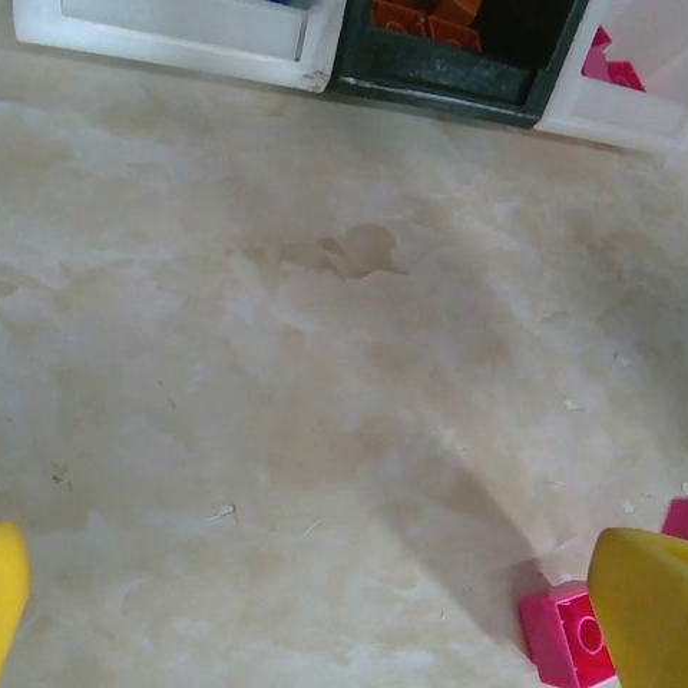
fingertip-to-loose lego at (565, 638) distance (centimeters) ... 17
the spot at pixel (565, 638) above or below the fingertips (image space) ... below
